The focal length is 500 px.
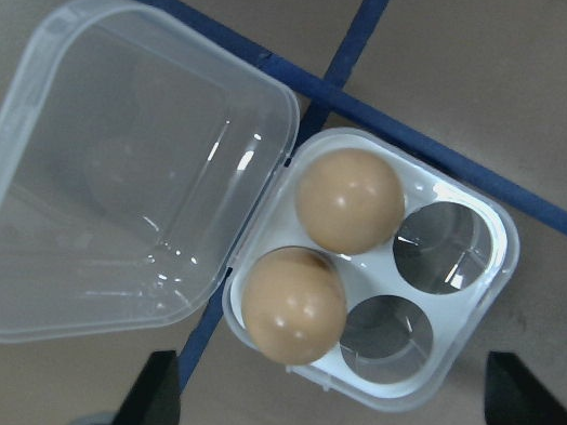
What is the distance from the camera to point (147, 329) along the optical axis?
24.8 cm

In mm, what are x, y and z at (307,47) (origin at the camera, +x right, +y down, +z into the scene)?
(11, -73, 221)

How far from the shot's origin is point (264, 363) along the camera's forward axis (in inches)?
9.86

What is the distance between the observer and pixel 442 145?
0.229 metres

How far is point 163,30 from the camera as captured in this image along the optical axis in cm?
21.8

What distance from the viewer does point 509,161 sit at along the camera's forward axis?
23.0 cm

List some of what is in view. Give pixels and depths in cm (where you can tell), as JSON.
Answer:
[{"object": "clear lid", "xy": [104, 170]}, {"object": "egg tray", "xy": [475, 305], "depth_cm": 21.2}]

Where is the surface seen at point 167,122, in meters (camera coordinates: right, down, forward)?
(-0.053, -0.041, 0.226)

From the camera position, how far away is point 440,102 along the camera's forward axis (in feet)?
0.737

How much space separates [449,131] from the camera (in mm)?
227

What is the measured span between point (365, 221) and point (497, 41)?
111 millimetres

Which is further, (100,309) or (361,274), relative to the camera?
(100,309)

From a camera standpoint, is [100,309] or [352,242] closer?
[352,242]

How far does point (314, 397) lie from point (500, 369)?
141 mm

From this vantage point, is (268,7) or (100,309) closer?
(268,7)

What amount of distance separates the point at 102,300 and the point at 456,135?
0.599 ft

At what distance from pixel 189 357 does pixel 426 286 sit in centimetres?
12.0

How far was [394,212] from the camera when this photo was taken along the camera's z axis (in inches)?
7.03
